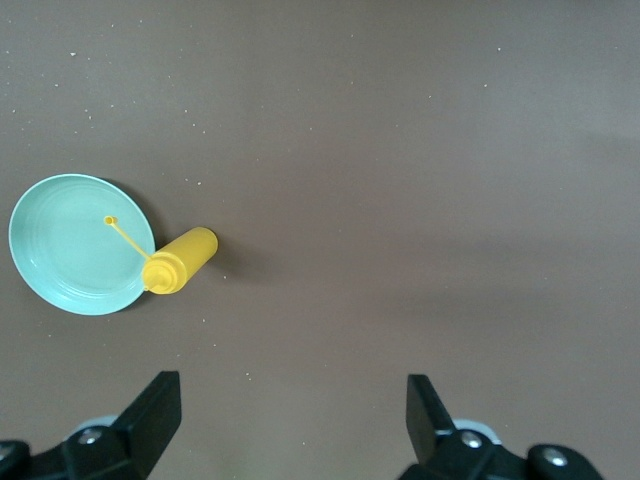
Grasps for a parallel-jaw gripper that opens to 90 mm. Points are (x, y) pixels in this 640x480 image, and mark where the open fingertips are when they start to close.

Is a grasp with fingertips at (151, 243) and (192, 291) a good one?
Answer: Yes

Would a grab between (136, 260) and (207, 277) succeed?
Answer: Yes

